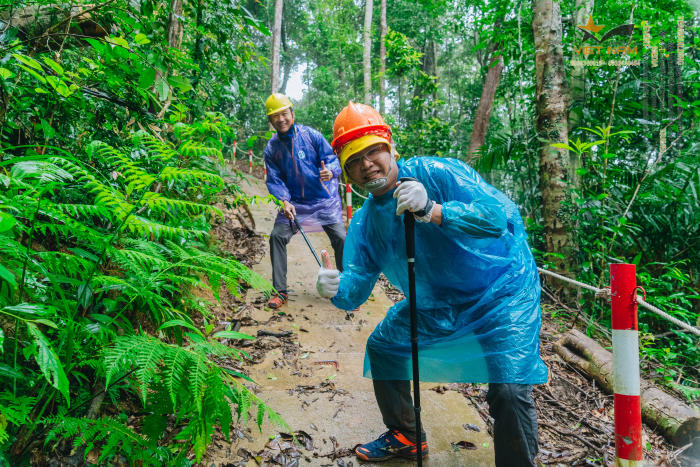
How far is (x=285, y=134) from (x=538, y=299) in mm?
3483

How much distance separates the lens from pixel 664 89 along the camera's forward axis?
17.9 ft

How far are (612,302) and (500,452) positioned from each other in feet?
2.85

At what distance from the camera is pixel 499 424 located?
6.10ft

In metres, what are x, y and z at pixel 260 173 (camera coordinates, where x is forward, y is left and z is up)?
(20.36, 4.60, 3.08)

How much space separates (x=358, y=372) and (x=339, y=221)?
7.13 feet

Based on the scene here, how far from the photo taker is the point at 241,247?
20.4 ft

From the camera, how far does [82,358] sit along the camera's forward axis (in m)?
1.63

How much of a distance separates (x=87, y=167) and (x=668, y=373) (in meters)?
4.75

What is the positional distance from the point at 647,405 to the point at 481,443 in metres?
1.30

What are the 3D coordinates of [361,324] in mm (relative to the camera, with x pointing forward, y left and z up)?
(4266, -124, -979)

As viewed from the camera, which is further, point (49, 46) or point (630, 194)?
point (630, 194)

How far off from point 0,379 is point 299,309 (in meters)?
3.12

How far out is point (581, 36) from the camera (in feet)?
19.4

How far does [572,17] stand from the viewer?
6.38 meters

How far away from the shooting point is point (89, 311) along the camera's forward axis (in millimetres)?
1927

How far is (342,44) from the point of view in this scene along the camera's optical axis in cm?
1747

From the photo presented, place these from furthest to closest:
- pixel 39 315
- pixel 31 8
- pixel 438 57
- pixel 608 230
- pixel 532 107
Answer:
1. pixel 438 57
2. pixel 532 107
3. pixel 608 230
4. pixel 31 8
5. pixel 39 315

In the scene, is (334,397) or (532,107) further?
(532,107)

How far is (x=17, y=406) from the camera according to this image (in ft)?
4.54

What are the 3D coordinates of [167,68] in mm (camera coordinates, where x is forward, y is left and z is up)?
(2723, 1253, 1133)

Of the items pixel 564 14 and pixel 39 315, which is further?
pixel 564 14

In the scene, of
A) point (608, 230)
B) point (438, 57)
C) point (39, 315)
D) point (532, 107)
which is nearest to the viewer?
point (39, 315)
